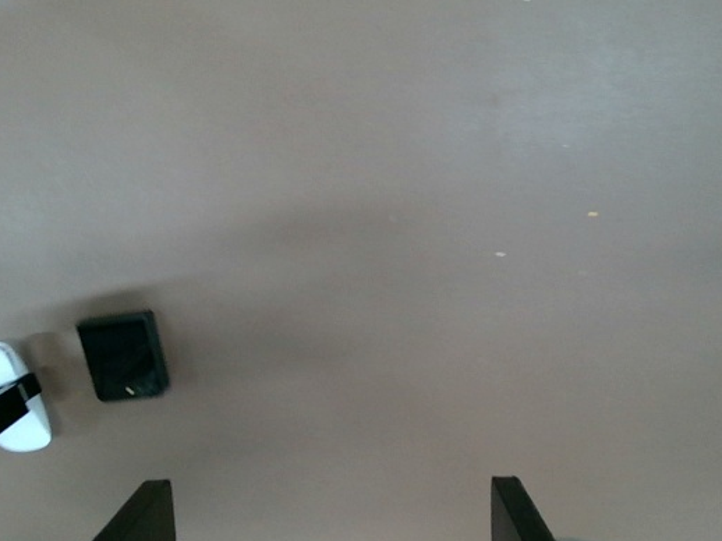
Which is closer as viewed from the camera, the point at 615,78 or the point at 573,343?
the point at 615,78

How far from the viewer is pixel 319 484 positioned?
0.528 m

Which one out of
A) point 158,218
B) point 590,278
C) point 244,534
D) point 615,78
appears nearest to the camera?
point 615,78

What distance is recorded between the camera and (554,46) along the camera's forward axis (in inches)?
16.91

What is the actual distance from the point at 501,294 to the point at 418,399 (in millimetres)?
124

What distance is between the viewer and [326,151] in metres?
0.465

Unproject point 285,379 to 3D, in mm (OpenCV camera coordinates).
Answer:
(-72, 104, 510)

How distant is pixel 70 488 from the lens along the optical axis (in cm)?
56.0

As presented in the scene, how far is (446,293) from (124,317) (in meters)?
0.298

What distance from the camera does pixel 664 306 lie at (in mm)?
458

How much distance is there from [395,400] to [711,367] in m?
0.281

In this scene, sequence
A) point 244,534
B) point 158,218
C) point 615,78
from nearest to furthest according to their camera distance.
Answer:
1. point 615,78
2. point 158,218
3. point 244,534

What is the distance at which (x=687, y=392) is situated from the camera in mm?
470

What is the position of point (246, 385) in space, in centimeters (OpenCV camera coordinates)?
(-11.0, 11.1, 51.5)

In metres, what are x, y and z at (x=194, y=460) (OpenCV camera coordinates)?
(-0.168, 0.192, 0.538)

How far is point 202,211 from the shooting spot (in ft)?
1.597

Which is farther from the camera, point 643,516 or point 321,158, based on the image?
point 643,516

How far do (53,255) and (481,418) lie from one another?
431 millimetres

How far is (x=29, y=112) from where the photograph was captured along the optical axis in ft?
1.597

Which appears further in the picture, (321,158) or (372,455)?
(372,455)

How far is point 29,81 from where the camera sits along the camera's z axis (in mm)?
482

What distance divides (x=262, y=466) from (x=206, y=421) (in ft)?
0.233

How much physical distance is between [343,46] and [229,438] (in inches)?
14.84
